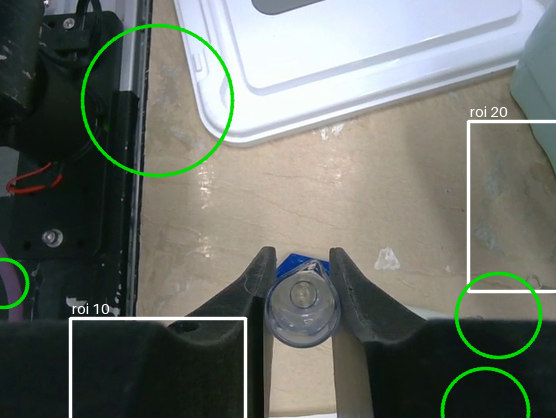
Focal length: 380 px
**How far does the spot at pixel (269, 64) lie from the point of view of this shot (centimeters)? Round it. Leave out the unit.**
28

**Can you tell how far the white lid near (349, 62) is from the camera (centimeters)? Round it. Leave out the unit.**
28

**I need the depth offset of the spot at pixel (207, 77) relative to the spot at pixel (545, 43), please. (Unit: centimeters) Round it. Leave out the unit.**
9

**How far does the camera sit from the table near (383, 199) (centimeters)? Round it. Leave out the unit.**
27

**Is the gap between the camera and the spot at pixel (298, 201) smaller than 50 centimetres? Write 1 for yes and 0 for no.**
1

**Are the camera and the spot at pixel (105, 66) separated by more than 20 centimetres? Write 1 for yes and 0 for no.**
1

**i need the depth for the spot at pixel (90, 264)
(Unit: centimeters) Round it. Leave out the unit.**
28

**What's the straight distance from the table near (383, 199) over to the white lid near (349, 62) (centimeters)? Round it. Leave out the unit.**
10

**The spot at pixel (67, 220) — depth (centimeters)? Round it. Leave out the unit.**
28

